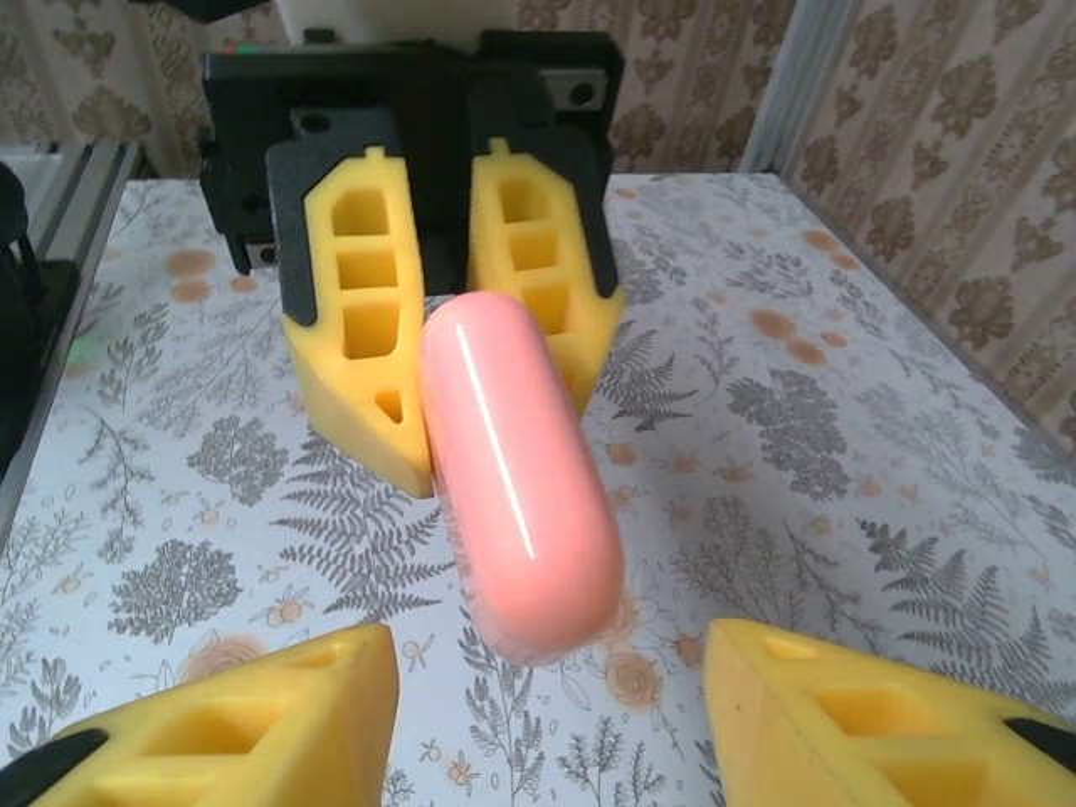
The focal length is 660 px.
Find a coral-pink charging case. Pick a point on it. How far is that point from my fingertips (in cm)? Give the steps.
Where the fingertips would meet: at (551, 653), depth ≈ 9.3 cm
Coral-pink charging case: at (528, 516), depth ≈ 9.3 cm
Ahead = object depth - fingertip depth = 9.3 - 9.3 = 0.0 cm
Right of the fingertips ≈ -0.3 cm
Down from the fingertips ≈ -1.9 cm
Straight-line distance = sqrt(ahead^2 + right^2 + down^2) = sqrt(0.0^2 + (-0.3)^2 + (-1.9)^2) = 1.9 cm
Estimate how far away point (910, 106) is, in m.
0.65
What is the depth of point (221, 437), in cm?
41.8
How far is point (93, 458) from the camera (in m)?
0.40
